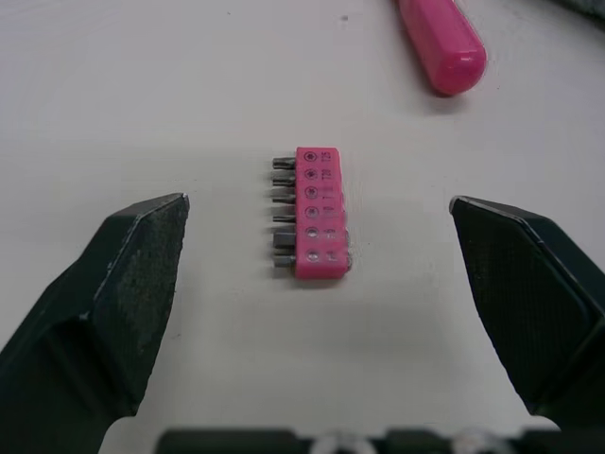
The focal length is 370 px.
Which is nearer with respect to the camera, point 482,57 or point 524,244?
point 524,244

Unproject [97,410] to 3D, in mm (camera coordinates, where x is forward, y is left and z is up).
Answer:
(62, 35, -31)

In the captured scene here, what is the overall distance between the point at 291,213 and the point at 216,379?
2.36 inches

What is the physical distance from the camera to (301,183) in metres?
0.13

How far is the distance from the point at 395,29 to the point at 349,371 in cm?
17.1

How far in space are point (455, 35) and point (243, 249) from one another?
0.13 meters

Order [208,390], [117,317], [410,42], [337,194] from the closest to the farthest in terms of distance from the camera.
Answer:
[117,317] < [208,390] < [337,194] < [410,42]

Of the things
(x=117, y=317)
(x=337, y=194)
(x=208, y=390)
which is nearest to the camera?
(x=117, y=317)

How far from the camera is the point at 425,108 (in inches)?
6.14

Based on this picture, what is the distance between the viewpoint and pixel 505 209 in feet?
0.26

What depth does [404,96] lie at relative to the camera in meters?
0.16

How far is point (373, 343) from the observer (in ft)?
0.34

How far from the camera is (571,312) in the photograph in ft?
0.19

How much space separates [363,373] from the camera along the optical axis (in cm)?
9.9

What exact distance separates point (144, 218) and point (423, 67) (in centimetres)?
15.0

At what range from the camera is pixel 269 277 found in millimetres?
118

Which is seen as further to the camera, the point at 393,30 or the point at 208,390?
the point at 393,30

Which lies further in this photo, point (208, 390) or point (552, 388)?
point (208, 390)

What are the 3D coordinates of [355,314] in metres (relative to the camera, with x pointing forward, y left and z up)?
(0.110, -0.016, -0.026)

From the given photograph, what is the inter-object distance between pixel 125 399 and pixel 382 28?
19.8cm

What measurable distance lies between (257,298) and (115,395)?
0.178 ft

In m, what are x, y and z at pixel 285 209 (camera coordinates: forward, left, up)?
(0.132, 0.006, 0.006)

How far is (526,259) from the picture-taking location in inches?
2.66
